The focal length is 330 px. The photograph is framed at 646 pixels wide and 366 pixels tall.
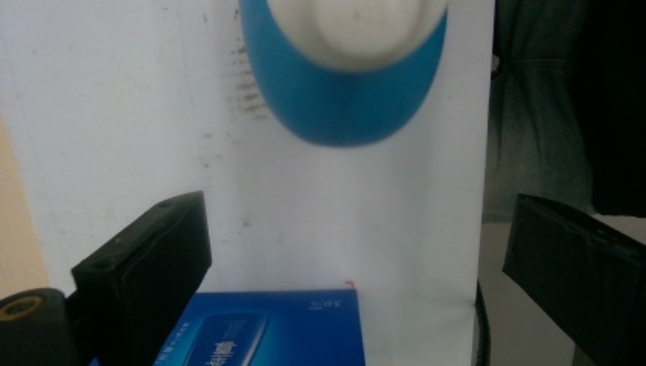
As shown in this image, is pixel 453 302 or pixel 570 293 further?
pixel 453 302

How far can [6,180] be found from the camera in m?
0.376

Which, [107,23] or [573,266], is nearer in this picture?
[573,266]

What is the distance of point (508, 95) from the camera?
458 mm

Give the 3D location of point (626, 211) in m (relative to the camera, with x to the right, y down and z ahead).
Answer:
(0.410, 0.037, 0.443)

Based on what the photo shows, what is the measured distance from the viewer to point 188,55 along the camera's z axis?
326mm

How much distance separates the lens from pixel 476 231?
1.196 feet

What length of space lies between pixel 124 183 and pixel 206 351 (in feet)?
0.653

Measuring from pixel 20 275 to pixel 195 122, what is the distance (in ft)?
1.017

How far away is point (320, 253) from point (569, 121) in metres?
0.355

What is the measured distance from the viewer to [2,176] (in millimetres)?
374

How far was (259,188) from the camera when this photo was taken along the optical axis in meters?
0.357

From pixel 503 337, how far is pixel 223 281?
1158 mm

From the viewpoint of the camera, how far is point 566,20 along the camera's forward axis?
1.303 feet

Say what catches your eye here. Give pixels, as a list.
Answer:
- white cap (358, 26)

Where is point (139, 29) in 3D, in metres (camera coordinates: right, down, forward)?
(-0.180, -0.150, 0.321)

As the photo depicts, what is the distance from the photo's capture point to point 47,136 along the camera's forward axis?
0.348 meters

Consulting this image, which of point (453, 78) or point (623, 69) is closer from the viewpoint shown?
point (453, 78)
